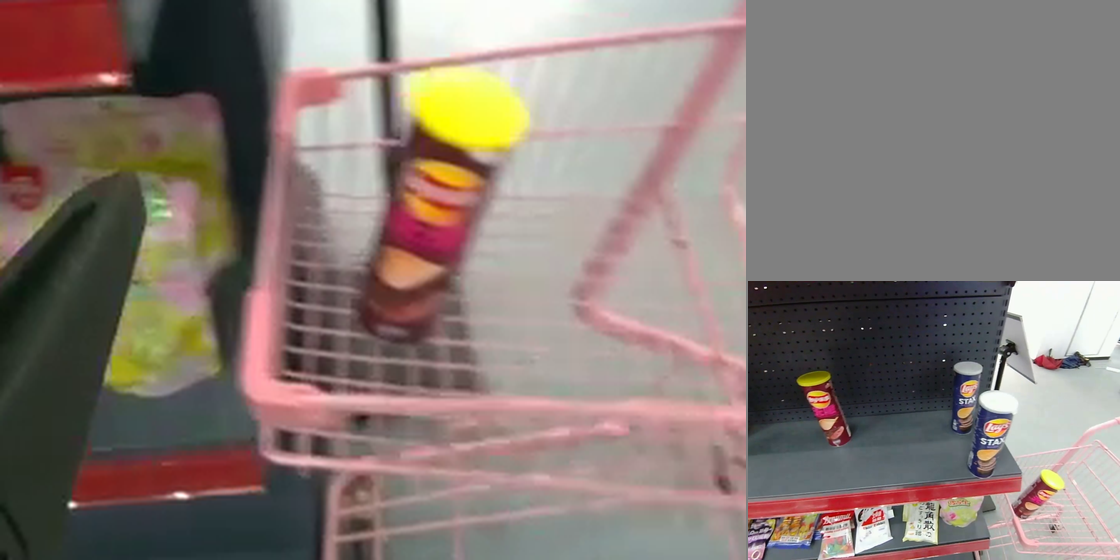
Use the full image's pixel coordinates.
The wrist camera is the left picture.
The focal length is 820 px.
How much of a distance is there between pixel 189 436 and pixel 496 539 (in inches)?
22.24

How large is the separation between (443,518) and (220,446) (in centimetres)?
51.5

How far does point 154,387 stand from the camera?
696mm

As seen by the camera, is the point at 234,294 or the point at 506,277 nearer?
the point at 234,294

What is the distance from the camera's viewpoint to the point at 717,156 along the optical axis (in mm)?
1576

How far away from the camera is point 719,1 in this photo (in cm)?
204.4

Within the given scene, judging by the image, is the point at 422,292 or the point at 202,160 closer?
the point at 422,292

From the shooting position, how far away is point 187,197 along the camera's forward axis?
0.59m

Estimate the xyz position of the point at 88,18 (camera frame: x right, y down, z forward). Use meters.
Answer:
(-0.127, -0.117, 0.358)

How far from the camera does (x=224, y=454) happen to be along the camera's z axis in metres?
0.68

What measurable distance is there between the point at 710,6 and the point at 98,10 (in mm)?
2028

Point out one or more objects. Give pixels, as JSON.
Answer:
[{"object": "pink cart", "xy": [665, 36]}]

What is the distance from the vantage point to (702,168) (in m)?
1.54

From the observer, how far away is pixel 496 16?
2.03 m

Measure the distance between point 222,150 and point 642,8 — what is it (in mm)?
1699

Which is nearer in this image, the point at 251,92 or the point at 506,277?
the point at 251,92

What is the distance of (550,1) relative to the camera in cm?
206.5

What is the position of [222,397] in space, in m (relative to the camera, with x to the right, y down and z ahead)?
(-0.128, 0.099, 0.702)
